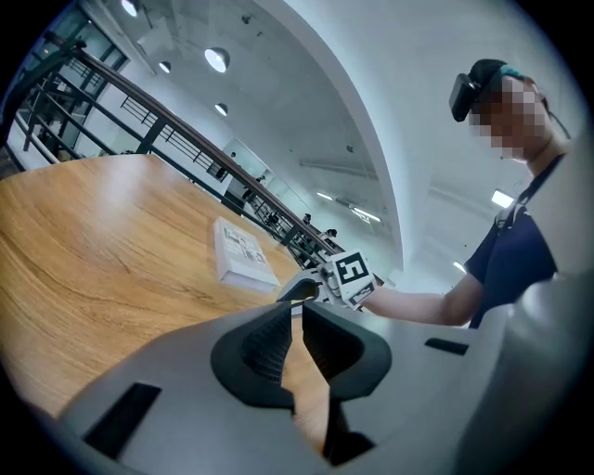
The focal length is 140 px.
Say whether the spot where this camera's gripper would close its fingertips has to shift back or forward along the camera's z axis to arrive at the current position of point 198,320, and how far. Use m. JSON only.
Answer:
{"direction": "forward", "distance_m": 0.053}

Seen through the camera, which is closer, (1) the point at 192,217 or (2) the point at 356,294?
(2) the point at 356,294

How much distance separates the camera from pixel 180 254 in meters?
0.23

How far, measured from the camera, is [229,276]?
277 millimetres

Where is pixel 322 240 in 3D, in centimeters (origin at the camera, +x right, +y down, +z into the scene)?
(27.1, 6.1, 140.0)

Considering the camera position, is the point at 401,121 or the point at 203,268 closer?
the point at 203,268

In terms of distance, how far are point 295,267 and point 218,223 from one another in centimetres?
50.7

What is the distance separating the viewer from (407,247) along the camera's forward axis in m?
2.97

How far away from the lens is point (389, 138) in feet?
3.82

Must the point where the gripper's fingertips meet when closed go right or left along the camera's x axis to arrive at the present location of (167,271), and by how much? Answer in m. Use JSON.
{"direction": "left", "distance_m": 0.222}

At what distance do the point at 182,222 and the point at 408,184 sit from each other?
2.56 metres

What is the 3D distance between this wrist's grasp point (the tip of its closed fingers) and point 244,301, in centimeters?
22.5

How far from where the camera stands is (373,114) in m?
0.96

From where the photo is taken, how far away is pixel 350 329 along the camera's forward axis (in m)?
0.06

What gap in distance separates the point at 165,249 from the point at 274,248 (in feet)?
2.02

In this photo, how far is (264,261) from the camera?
446mm

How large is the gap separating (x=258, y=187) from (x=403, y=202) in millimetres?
2178

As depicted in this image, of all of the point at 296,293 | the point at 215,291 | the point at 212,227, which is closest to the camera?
the point at 215,291

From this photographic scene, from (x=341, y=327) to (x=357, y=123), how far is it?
166.9cm

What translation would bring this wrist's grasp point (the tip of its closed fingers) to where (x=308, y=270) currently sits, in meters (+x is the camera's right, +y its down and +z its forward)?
(0.020, 0.025, 0.190)

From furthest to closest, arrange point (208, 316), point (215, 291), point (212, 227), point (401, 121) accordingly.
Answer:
point (401, 121), point (212, 227), point (215, 291), point (208, 316)

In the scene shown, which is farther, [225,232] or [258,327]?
[225,232]

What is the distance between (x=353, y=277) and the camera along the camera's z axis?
226 mm

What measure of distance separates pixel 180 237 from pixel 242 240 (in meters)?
0.19

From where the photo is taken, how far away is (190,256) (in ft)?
0.84

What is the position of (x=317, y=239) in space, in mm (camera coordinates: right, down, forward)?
(216, 50, 1354)

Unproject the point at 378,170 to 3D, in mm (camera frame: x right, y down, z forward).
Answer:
(1018, -799, 1497)
